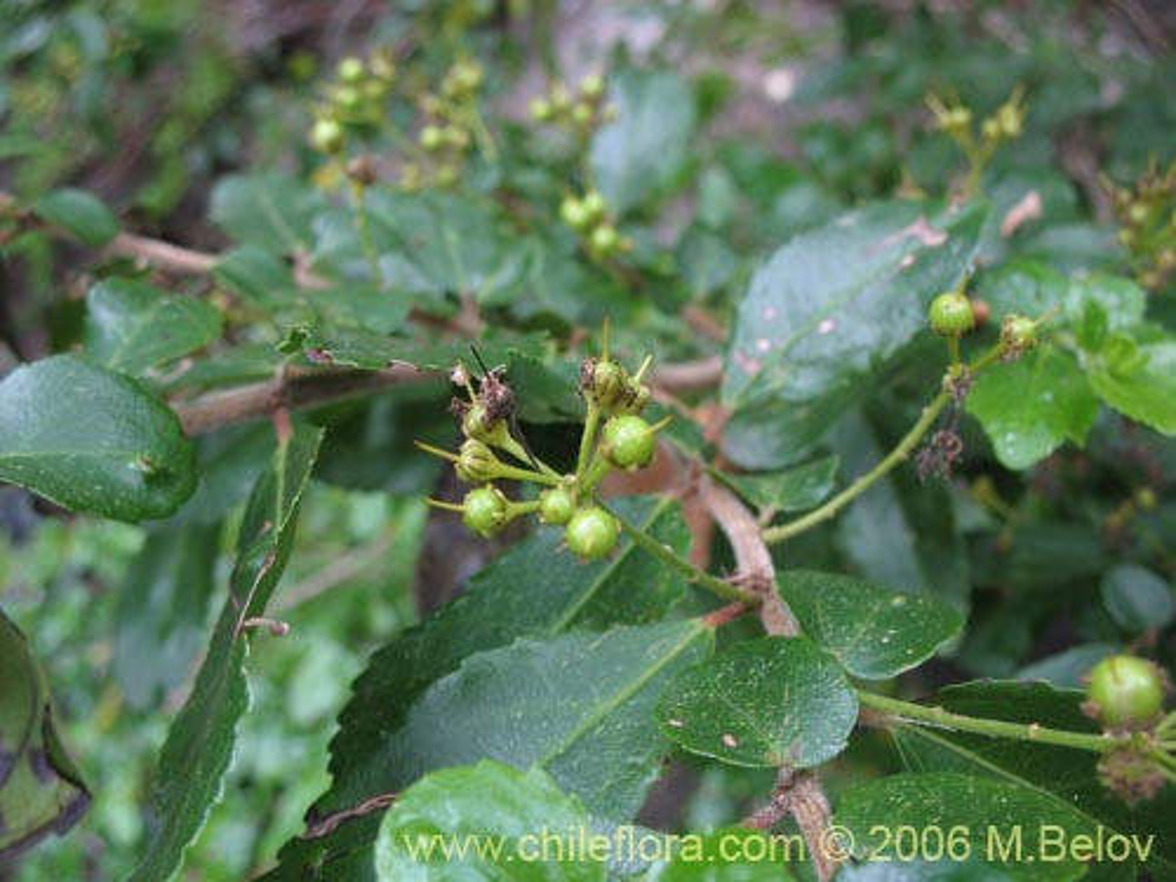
The range from the camera to the serrated leaf located at (553, 711) is 7 inches.
From the lens, the green leaf located at (836, 321) is about 9 inches away.
In this image, the depth of the unripe fruit located at (1125, 692) is roughly 6 inches.
The estimated length of the green leaf located at (836, 321) is 2 inches.
